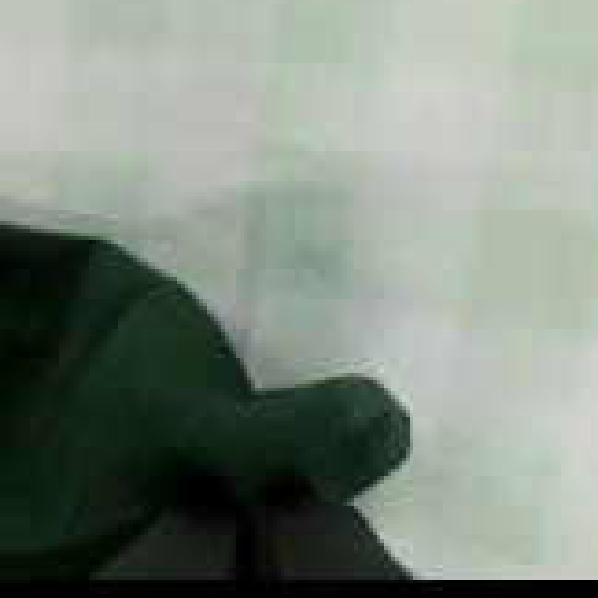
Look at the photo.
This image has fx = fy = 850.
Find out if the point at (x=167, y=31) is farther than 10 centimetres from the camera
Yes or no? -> yes
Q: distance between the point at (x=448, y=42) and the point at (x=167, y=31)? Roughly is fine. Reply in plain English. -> The distance separating the point at (x=448, y=42) and the point at (x=167, y=31) is roughly 10 centimetres.
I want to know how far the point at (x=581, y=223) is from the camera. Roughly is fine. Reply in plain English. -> The range from the camera to the point at (x=581, y=223) is 26 centimetres.
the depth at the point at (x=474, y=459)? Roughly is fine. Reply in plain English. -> Seen from the camera, the point at (x=474, y=459) lies at a depth of 28 centimetres.
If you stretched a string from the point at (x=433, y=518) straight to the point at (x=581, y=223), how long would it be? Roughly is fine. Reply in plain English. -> The straight-line distance between the point at (x=433, y=518) and the point at (x=581, y=223) is 11 centimetres.
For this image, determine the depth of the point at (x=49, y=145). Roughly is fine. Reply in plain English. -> Measured from the camera, the point at (x=49, y=145) is 31 centimetres away.
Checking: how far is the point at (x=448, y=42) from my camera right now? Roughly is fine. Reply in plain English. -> The z-distance from the camera to the point at (x=448, y=42) is 27 centimetres.
